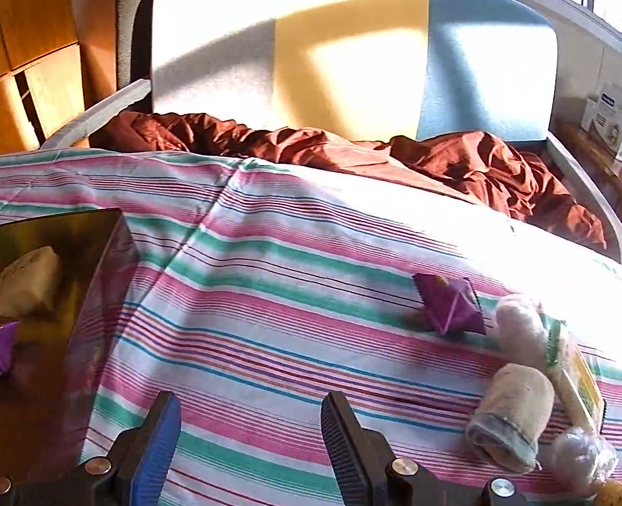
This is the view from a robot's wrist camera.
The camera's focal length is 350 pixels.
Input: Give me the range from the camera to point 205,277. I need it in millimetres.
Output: Around 293 millimetres.
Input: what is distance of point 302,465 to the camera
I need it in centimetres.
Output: About 17.8 centimetres.
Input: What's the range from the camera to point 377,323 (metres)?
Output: Close to 0.264 metres.
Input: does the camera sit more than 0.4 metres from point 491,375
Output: No
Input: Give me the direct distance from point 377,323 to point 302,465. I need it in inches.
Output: I'd say 4.9 inches.
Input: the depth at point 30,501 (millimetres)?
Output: It's roughly 44 millimetres from the lens.
